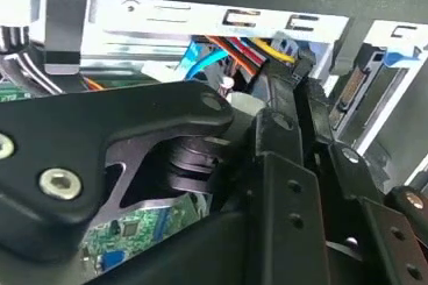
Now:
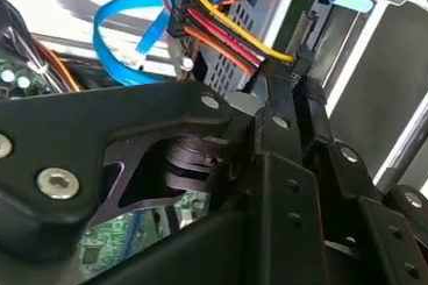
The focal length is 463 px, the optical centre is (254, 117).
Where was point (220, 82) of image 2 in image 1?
hidden
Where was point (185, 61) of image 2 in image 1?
[228, 80]
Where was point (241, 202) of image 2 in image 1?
on the gripper
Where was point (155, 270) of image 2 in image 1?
on the gripper
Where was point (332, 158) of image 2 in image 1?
on the gripper
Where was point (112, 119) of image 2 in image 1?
on the gripper
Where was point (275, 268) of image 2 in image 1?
on the gripper
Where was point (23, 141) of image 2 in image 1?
on the gripper
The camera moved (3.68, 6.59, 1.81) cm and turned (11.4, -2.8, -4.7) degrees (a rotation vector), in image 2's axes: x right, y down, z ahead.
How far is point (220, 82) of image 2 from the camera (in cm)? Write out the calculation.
In image 1: hidden, so can't triangulate
Depth ≈ 23.4 cm
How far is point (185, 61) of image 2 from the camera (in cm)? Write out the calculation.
In image 1: (228, 80)
Lens distortion: small
Without the rotation = (228, 80) rotated by (-11.4, 2.8, 4.7) degrees = (250, 171)
Parallax in y = 171 - 61 = 110 px
Pixels from centre = 171 - 117 = 54 px
Depth = (focal length * move down - pixels from centre * move ahead) / parallax = (463 * 6.59 - 54 * 1.81) / 110 = (3051.17 - 97.74) / 110 = 2953.43 / 110 = 26.8 cm
